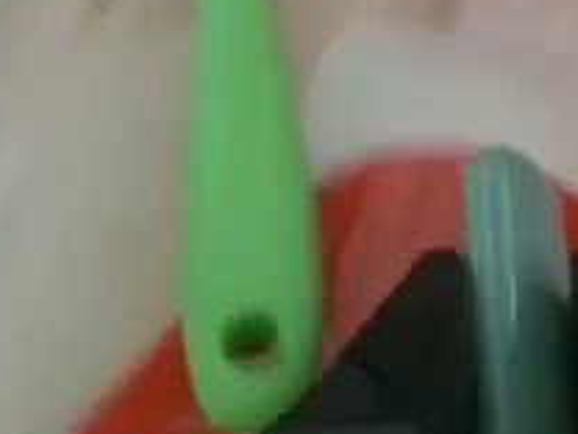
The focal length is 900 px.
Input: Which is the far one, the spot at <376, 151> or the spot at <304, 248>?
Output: spot at <376, 151>
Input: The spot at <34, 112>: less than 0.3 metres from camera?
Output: Yep.
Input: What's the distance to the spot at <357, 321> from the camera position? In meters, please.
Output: 0.121
